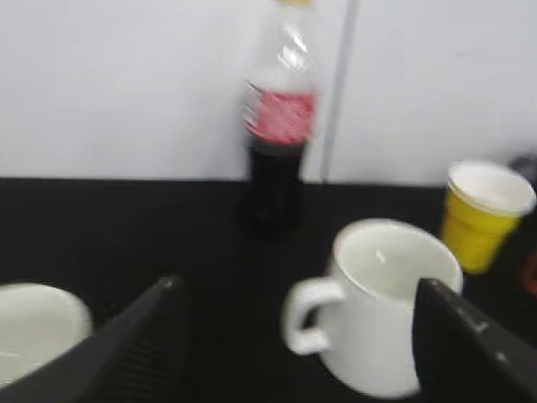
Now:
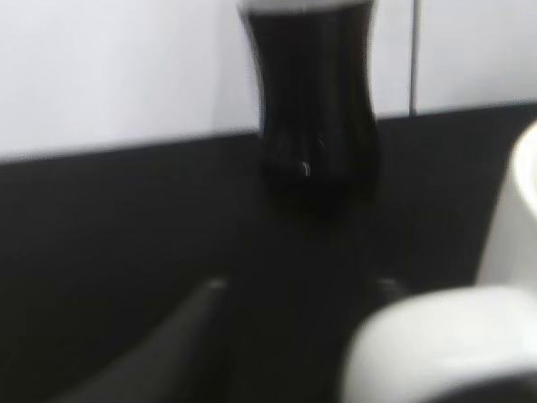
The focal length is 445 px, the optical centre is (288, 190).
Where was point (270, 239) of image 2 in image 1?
[246, 247]
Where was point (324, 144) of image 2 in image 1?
[277, 206]
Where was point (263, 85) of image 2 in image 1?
[252, 176]
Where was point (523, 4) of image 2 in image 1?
[386, 135]
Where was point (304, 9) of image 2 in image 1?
[277, 153]
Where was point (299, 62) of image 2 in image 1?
[271, 172]
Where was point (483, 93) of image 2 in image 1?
[363, 175]
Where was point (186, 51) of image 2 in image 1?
[203, 133]
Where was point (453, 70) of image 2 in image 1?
[348, 162]
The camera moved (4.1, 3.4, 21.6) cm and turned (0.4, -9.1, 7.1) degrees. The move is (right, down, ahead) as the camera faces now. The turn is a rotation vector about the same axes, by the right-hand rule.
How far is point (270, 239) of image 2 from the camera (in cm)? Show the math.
Same point in image 1: (246, 247)
Lens distortion: small
Corrected for the turn = (246, 247) rotated by (-0.4, 9.1, -7.1) degrees = (324, 250)
Parallax in x = 324 - 270 = 54 px
Pixels from centre = 324 - 288 = 36 px
Depth = (focal length * move right - pixels from centre * move ahead) / parallax = (445 * 4.1 - 36 * 21.6) / 54 = (1824.5 - 777.6) / 54 = 1046.9 / 54 = 19.4 cm
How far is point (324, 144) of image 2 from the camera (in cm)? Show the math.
Same point in image 1: (277, 206)
Lens distortion: small
Corrected for the turn = (277, 206) rotated by (-0.4, 9.1, -7.1) degrees = (350, 206)
Parallax in y = 206 - 144 = 62 px
Pixels from centre = 206 - 190 = 16 px
Depth = (focal length * move down - pixels from centre * move ahead) / parallax = (445 * 3.4 - 16 * 21.6) / 62 = (1513 - 345.6) / 62 = 1167.4 / 62 = 18.8 cm
